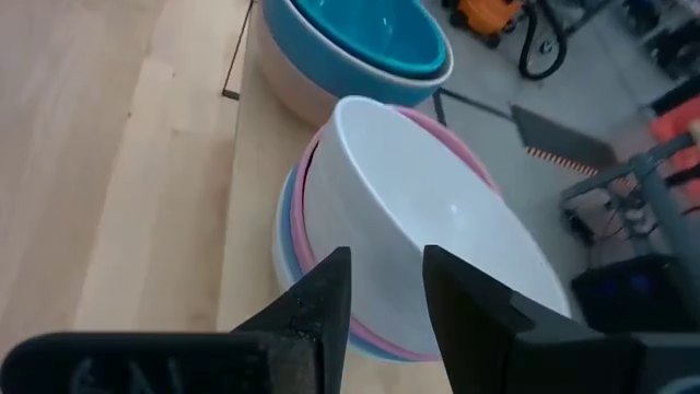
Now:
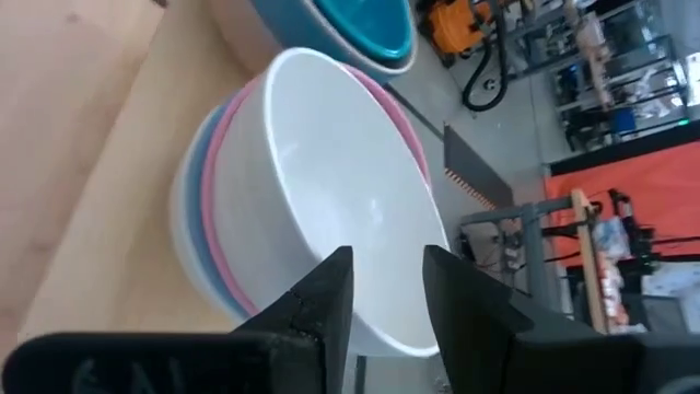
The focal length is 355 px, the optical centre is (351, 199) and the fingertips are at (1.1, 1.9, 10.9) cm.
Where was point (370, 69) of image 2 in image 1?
[415, 88]
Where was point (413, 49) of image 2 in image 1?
[450, 54]
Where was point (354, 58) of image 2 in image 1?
[400, 84]
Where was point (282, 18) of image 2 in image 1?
[331, 76]
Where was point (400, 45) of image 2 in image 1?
[437, 55]
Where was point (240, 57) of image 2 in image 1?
[306, 118]
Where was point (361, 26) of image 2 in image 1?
[395, 54]
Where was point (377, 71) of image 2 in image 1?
[423, 87]
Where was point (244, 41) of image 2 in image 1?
[306, 104]
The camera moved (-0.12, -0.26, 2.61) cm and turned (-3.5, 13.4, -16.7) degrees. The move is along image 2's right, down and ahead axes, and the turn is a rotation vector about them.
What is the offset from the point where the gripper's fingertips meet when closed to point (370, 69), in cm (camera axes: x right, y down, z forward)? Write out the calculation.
Match in image 1: (415, 88)
Lens distortion: small
Corrected for the turn = (415, 88) rotated by (3.5, -13.4, 16.7) degrees = (365, 78)
Disparity in y = 78 - 69 = 9 px, too small to triangulate
Depth ≈ 23.6 cm
Right of the camera = (x - centre x) * depth / focal length = (370 - 351) * 23.6 / 355 = 1.3 cm
Down from the camera = (y - centre y) * depth / focal length = (69 - 199) * 23.6 / 355 = -8.6 cm
Offset = (right, down, depth) - fingertips = (1.3, -8.6, 23.6) - (1.1, 1.9, 10.9) = (0.2, -10.5, 12.7) cm
If I closed now, would that point be between the fingertips? no
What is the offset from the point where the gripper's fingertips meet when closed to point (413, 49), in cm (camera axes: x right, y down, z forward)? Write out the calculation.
Match in image 1: (450, 54)
Lens distortion: small
Corrected for the turn = (450, 54) rotated by (3.5, -13.4, 16.7) degrees = (406, 58)
Disparity in y = 58 - 49 = 9 px, too small to triangulate
Depth ≈ 28.9 cm
Right of the camera ≈ 5.2 cm
Down from the camera ≈ -12.3 cm
Offset = (right, down, depth) - fingertips = (5.2, -12.3, 28.9) - (1.1, 1.9, 10.9) = (4.1, -14.2, 18.0) cm
If I closed now, would that point be between the fingertips? no
